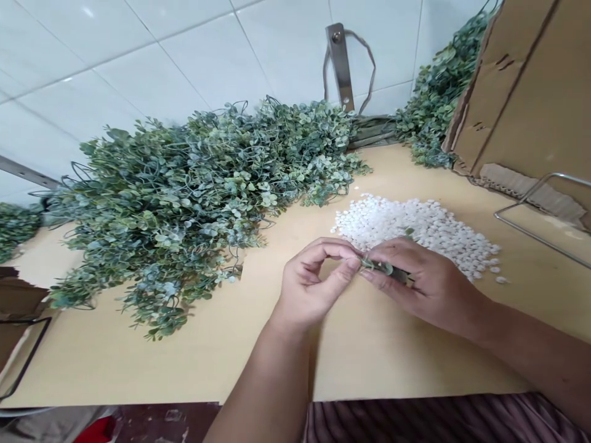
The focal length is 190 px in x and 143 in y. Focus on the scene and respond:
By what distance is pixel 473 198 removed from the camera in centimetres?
27.5

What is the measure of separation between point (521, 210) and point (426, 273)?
0.252 m

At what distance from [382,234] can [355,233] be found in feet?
0.136

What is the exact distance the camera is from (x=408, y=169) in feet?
1.215

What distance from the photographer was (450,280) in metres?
0.132

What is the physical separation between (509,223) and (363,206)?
0.670 feet

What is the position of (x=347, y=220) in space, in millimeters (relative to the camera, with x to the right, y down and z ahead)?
(91, -3, 324)

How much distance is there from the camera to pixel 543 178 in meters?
0.197

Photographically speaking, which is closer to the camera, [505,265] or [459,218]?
[505,265]

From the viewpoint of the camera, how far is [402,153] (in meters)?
0.410

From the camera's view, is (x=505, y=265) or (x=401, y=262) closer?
(x=401, y=262)

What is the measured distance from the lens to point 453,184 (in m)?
0.307

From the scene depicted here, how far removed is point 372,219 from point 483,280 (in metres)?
0.168

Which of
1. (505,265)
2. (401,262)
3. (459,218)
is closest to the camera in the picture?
(401,262)

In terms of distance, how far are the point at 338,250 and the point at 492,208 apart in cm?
27.1

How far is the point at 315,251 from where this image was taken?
0.179 metres

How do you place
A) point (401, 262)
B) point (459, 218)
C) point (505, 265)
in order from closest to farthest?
point (401, 262) → point (505, 265) → point (459, 218)

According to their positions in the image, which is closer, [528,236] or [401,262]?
[401,262]

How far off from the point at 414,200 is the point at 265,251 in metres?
0.279

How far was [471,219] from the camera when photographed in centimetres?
25.0

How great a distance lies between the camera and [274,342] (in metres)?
0.173

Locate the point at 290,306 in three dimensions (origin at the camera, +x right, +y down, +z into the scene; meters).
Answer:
(-0.004, 0.099, 0.171)

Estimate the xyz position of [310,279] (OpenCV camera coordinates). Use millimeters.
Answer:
(14, 69, 174)
